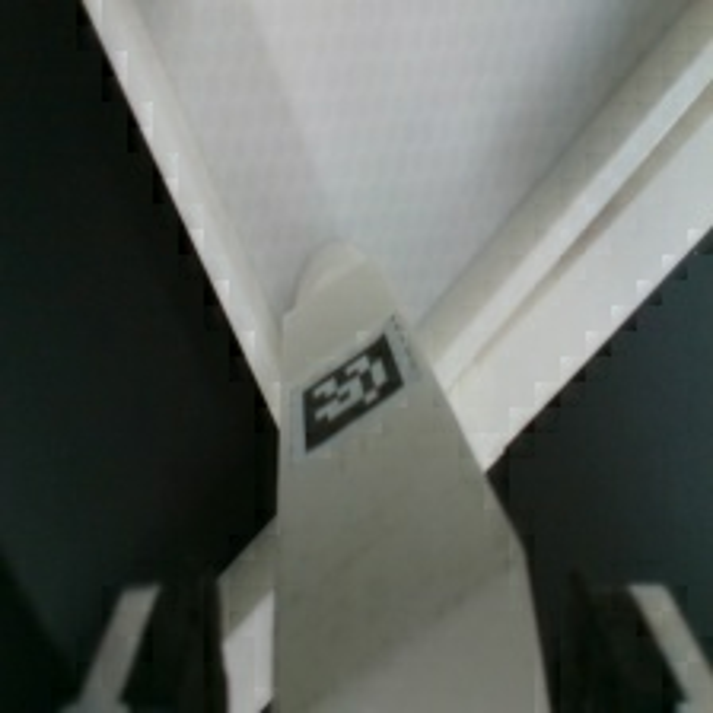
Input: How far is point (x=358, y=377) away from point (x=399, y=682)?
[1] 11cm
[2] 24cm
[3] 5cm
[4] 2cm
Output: [3] 5cm
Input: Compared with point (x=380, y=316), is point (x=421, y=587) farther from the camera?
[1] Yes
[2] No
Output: [2] No
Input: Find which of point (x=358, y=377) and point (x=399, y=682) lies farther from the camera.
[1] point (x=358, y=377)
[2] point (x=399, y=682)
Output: [1] point (x=358, y=377)
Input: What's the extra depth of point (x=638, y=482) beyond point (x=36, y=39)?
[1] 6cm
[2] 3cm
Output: [1] 6cm
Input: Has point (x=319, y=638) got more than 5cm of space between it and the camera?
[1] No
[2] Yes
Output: [2] Yes
